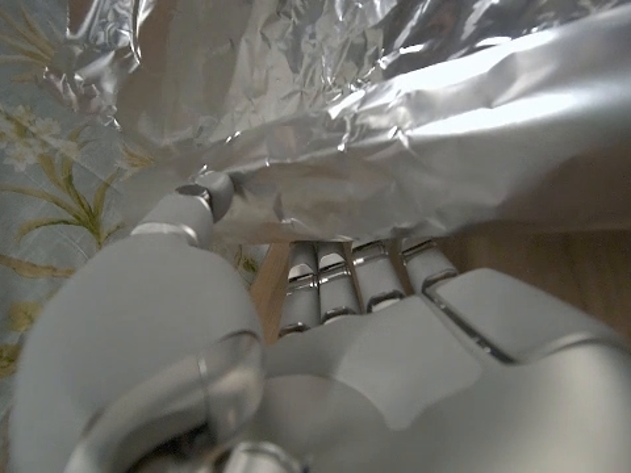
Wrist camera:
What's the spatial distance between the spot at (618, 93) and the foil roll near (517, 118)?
Around 1.8 cm.
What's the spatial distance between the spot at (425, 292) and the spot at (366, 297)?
Around 2.0 cm.
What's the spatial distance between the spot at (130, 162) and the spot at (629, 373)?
Around 45.9 cm.
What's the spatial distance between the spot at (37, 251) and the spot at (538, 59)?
Around 40.0 cm.
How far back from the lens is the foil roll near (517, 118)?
Depth: 7.6 cm.
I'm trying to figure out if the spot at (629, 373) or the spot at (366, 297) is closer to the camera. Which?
The spot at (629, 373).
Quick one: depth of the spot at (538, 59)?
7.4 cm or so.
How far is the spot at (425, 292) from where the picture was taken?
8.5 cm, roughly.
